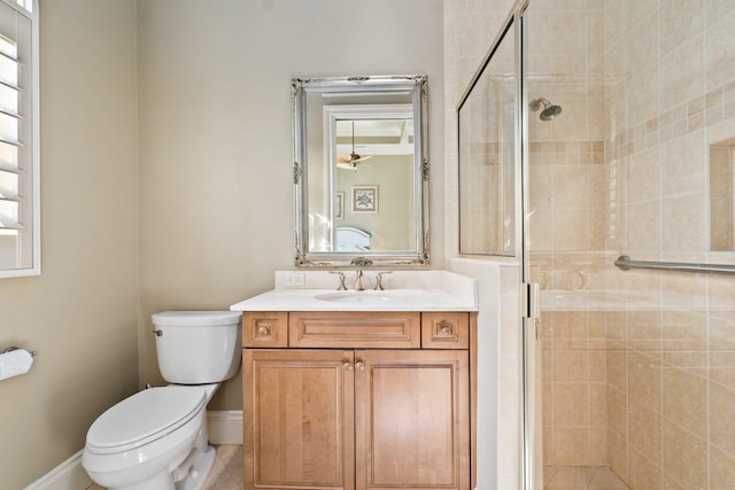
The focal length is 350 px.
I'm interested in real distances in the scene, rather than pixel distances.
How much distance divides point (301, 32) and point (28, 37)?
47.6 inches

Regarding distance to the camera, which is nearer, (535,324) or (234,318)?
(535,324)

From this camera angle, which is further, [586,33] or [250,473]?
[250,473]

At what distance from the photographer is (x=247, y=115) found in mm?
2029

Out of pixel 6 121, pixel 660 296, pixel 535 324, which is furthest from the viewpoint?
pixel 6 121

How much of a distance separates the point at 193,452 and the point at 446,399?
1.32m

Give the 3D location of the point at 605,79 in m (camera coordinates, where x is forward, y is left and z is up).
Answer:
(0.76, -0.51, 0.36)

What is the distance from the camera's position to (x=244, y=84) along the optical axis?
203 centimetres

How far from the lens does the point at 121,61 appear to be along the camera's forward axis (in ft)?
6.37

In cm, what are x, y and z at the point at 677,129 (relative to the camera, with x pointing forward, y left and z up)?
(63, -55, 21)

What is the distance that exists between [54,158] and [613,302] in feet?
6.95

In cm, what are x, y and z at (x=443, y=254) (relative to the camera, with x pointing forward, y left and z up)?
(201, -43, -5)

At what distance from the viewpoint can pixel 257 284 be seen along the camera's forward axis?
2.04 m

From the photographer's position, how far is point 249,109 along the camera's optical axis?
203cm

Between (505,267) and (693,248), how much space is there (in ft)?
2.01

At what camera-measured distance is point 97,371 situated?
69.1 inches

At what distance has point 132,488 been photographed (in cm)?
133

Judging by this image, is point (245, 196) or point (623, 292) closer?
point (623, 292)

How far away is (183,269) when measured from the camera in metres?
2.05

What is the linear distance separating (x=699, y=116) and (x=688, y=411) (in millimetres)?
517

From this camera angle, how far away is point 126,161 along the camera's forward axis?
198cm

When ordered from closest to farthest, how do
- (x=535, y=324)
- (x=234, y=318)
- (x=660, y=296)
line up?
(x=660, y=296) < (x=535, y=324) < (x=234, y=318)

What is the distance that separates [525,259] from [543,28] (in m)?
0.68
